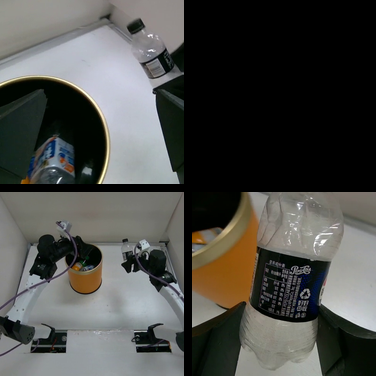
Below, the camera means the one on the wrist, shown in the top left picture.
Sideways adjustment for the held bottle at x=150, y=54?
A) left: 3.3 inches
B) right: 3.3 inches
B
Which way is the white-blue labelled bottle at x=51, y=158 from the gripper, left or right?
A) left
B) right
A
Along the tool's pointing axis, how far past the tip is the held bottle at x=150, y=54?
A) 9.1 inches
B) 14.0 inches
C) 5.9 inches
C
